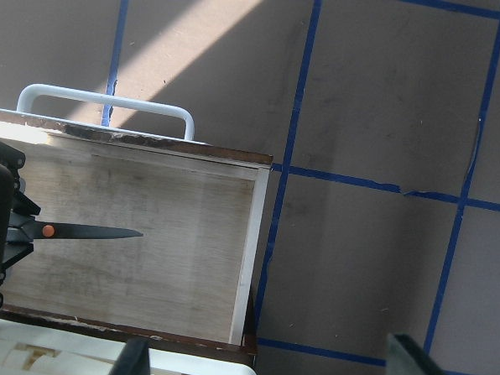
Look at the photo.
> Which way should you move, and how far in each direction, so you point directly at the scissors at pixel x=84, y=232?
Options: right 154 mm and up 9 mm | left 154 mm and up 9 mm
left 154 mm and up 9 mm
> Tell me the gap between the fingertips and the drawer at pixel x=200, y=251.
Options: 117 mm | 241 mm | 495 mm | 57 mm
241 mm
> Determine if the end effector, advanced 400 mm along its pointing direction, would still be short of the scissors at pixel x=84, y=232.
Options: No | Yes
No
